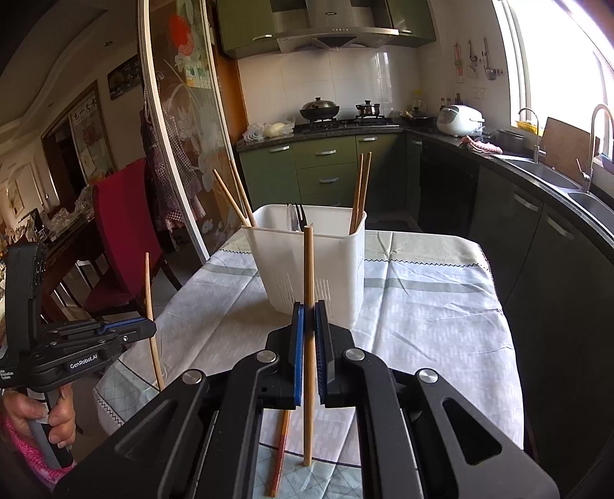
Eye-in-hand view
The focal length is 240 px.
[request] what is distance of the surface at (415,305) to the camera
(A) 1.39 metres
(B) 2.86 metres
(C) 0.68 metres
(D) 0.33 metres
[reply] D
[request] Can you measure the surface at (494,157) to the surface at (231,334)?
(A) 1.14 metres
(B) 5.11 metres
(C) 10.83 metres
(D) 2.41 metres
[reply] A
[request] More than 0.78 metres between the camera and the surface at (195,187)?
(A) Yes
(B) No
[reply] A
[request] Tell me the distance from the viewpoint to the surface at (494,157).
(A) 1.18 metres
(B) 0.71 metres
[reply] B
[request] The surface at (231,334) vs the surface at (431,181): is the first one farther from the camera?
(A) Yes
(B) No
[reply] B
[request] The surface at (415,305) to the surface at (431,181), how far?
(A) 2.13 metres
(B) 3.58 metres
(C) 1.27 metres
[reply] C
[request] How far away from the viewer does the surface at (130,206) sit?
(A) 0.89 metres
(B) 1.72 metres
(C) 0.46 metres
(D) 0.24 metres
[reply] A
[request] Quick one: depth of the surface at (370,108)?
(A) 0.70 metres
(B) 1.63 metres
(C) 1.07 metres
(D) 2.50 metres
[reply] B
